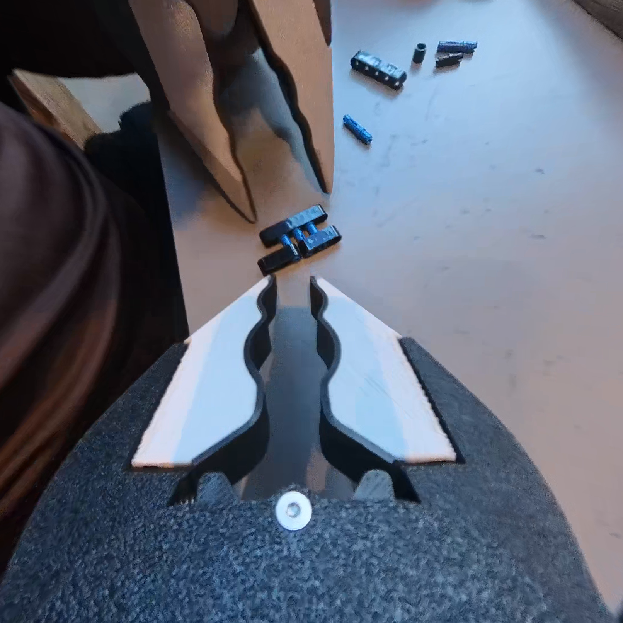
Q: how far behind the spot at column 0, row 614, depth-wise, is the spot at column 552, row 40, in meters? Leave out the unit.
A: 0.171
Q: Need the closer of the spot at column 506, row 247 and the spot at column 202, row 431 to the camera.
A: spot at column 202, row 431
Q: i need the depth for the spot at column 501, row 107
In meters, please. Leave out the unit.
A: 0.198
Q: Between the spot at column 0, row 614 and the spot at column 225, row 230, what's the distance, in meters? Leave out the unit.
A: 0.165
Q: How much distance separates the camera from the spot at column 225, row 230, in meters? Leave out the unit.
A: 0.180
